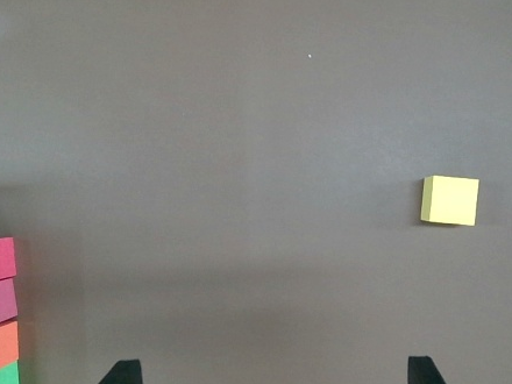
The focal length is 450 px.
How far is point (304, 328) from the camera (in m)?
0.671
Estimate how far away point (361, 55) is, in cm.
66.3
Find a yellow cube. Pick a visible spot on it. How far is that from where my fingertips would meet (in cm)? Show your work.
Where the fingertips would meet: pixel (275, 365), depth ≈ 16.4 cm
Yellow cube: pixel (450, 197), depth ≈ 60.1 cm
Ahead = object depth − fingertip depth = 60.1 − 16.4 = 43.7 cm
Right of the fingertips ≈ 20.5 cm
Down from the fingertips ≈ -6.6 cm
Total distance = √(ahead² + right² + down²) = √(43.7² + 20.5² + (-6.6)²) = 48.7 cm
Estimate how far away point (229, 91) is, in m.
0.673
